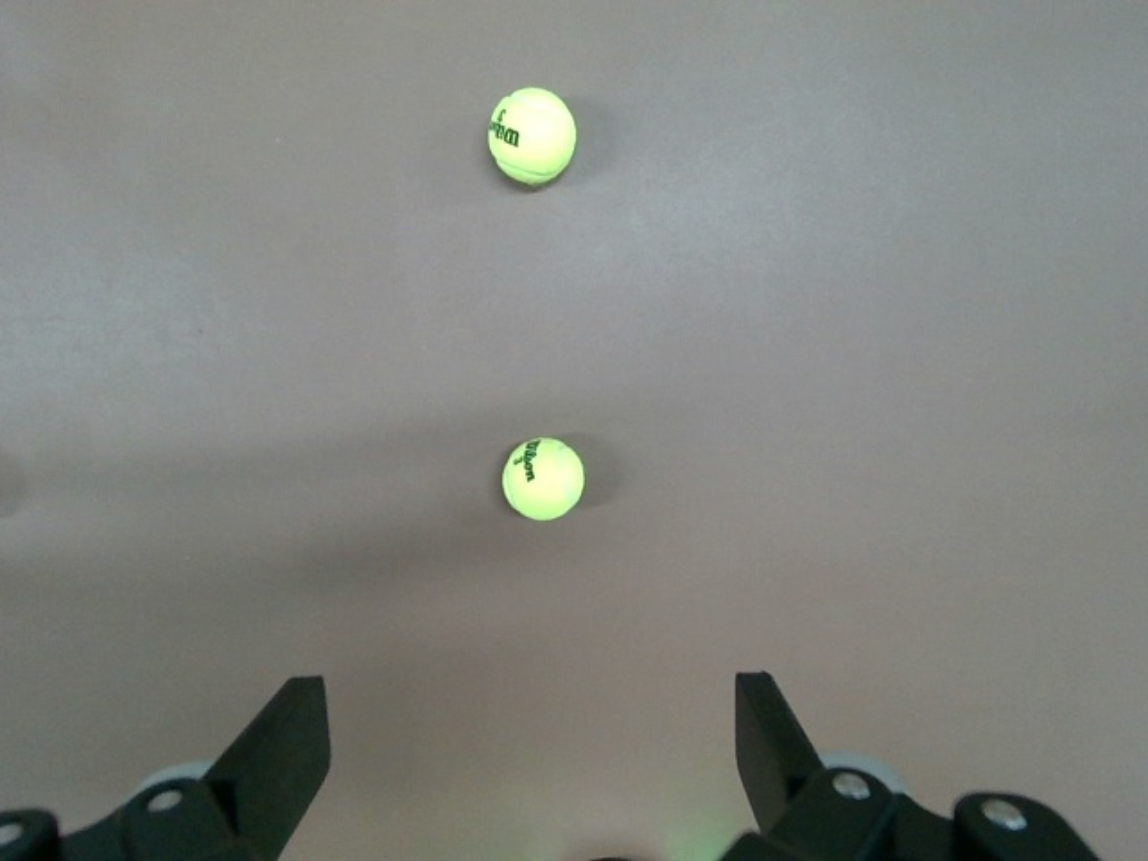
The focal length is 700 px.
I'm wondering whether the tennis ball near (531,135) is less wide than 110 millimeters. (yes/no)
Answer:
yes
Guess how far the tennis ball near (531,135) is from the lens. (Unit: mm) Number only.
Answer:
515
